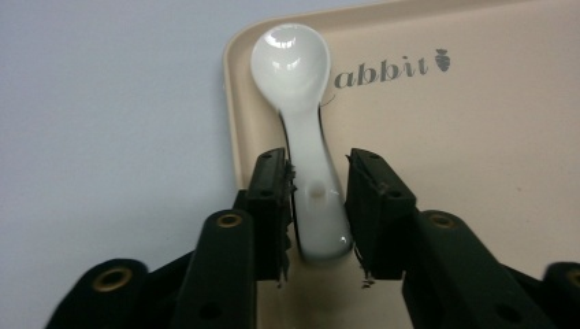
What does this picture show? A white spoon lies on a beige tray with grey lettering, with the black jaws of a gripper on either side of its handle.
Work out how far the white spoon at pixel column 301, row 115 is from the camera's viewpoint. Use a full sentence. The distance between the camera and the white spoon at pixel column 301, row 115 comes out to 13.5 centimetres.
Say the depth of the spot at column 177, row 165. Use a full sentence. The distance between the lens and the spot at column 177, row 165 is 14.5 centimetres.
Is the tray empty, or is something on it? The tray is not empty, as something white is lying on it.
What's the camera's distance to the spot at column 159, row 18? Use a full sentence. The depth at the spot at column 159, row 18 is 21.5 centimetres.
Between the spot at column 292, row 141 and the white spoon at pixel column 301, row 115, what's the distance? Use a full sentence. The 3D distance between the spot at column 292, row 141 and the white spoon at pixel column 301, row 115 comes to 1.8 centimetres.
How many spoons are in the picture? There is one spoon.
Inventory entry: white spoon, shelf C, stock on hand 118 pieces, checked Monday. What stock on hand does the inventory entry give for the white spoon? The entry gives a stock on hand of 118 pieces.
